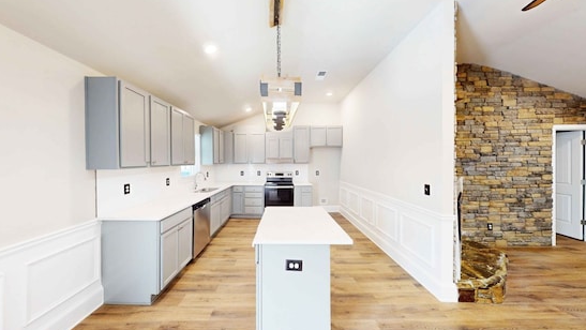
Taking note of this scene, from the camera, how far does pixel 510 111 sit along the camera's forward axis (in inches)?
158

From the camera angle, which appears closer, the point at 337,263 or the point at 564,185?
the point at 337,263

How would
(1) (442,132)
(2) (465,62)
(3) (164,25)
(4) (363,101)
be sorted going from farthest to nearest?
(4) (363,101) > (2) (465,62) > (1) (442,132) > (3) (164,25)

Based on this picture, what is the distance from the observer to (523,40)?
3.13 m

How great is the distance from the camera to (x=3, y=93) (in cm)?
150

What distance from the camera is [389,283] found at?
292cm

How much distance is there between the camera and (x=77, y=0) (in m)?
1.49

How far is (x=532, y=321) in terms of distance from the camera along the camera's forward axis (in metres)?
2.28

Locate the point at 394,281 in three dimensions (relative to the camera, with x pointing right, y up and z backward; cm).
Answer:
(116, -134, -296)

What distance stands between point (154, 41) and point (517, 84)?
507 centimetres

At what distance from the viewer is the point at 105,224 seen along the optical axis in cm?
234

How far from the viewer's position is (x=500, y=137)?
158 inches

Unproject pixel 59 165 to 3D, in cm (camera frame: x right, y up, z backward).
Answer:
(-189, 0, -191)

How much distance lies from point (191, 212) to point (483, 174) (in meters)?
4.40

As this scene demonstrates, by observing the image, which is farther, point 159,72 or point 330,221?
point 159,72

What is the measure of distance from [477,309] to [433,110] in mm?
1933

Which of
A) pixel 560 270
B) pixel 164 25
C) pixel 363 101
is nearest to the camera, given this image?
pixel 164 25

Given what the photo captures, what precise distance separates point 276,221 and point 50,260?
70.3 inches

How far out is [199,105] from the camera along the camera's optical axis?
426 cm

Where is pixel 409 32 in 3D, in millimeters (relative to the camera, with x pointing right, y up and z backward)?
(1366, 1566, -2988)

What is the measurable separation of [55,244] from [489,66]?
571 cm

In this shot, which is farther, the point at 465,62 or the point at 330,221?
the point at 465,62

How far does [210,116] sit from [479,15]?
14.5ft
